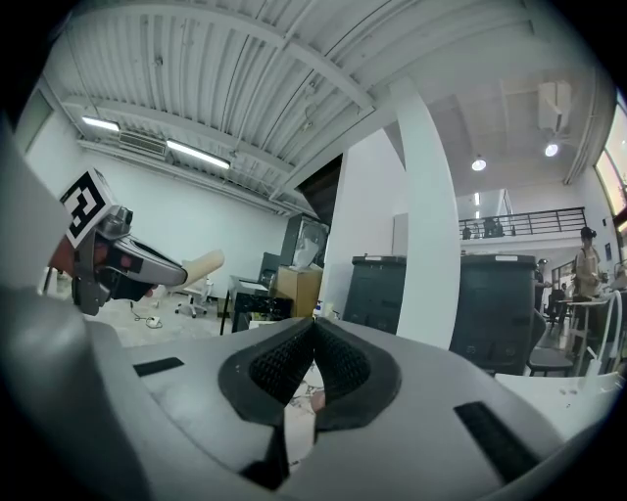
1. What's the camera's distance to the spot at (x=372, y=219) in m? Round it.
About 1.8 meters.
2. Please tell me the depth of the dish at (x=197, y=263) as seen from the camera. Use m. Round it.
About 0.2 meters.
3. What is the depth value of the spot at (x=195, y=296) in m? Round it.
About 2.1 meters.
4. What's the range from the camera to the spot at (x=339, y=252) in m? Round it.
About 1.4 meters.
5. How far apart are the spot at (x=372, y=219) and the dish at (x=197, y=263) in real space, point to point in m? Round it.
About 1.9 meters.
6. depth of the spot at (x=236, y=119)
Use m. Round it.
About 1.6 meters.
